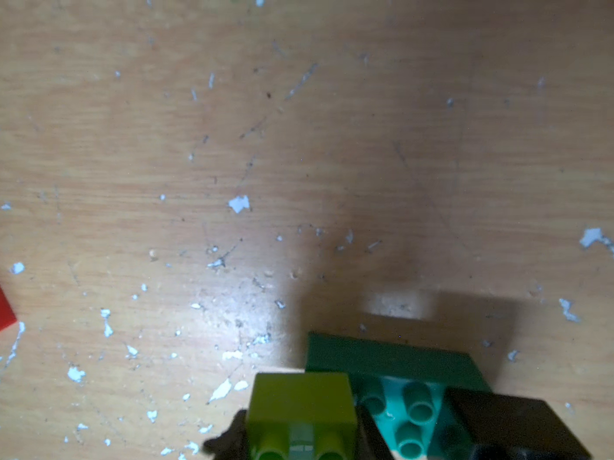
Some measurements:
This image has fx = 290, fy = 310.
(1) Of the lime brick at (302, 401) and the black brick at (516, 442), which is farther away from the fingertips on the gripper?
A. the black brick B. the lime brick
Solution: A
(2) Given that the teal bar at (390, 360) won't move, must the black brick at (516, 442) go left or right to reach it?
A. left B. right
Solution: A
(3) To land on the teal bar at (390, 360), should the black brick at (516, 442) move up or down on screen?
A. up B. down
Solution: A
